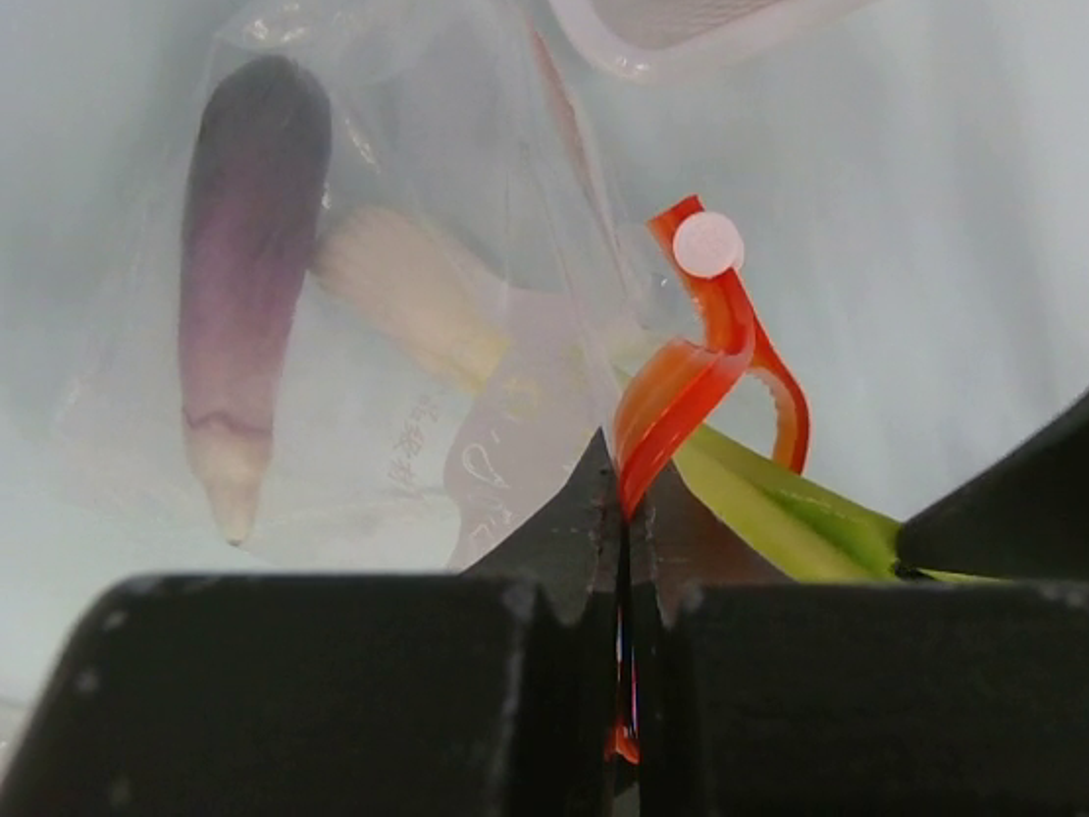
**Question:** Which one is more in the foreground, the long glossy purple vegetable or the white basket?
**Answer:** long glossy purple vegetable

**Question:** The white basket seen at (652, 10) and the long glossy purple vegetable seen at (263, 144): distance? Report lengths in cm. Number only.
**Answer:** 18

